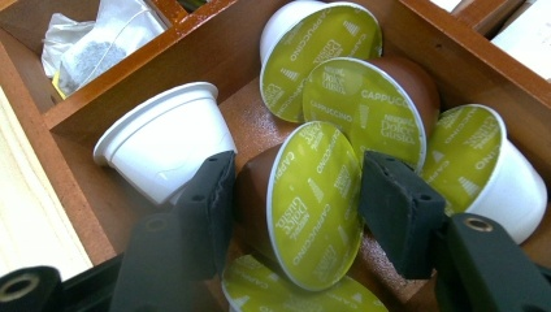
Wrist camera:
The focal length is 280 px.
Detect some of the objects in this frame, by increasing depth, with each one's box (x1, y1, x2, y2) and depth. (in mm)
1. wooden box: [0, 0, 551, 311], 112 mm
2. tea bag: [57, 0, 166, 96], 117 mm
3. tea bag: [42, 13, 95, 78], 125 mm

